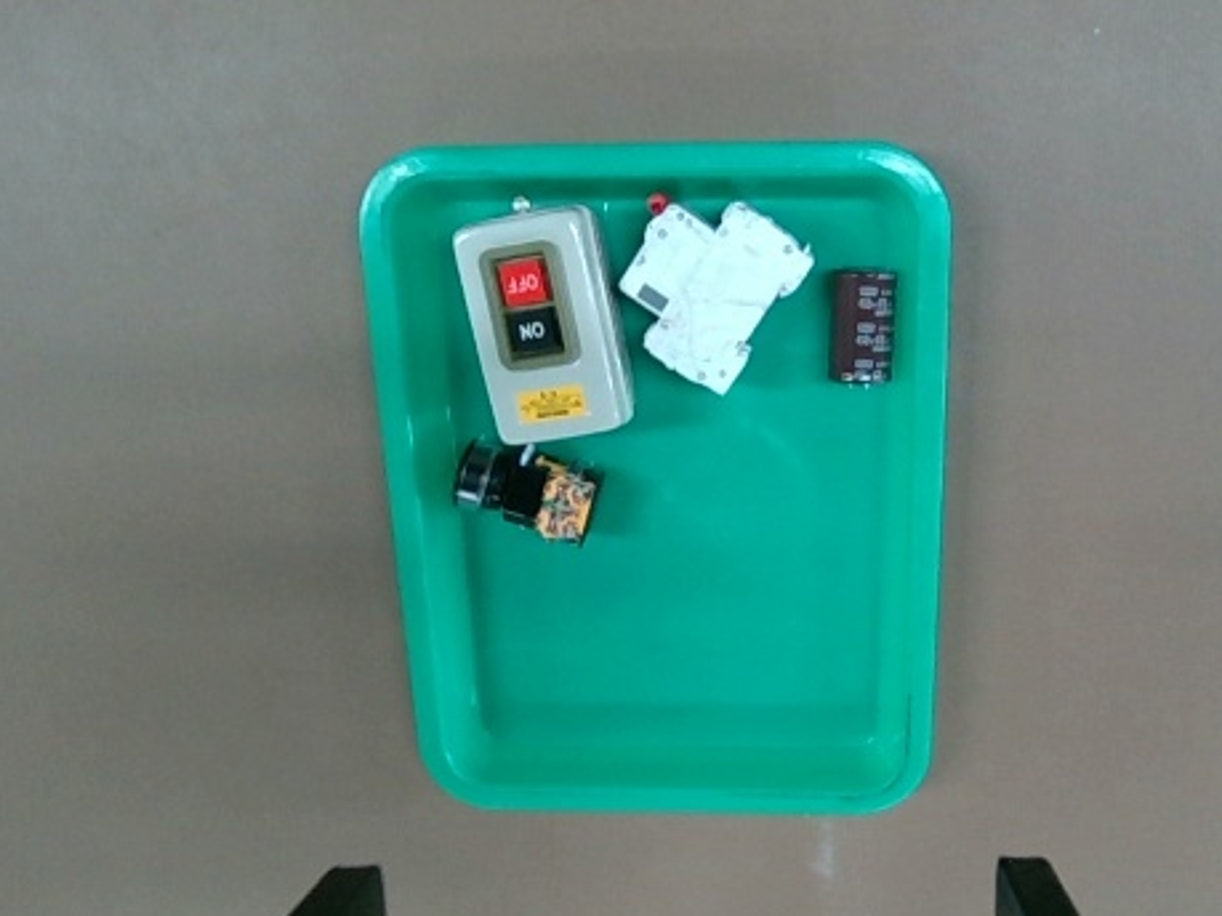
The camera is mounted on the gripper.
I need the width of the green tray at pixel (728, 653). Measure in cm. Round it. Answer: It measures about 26 cm.
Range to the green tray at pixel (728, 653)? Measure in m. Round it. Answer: Roughly 0.54 m from the viewpoint.
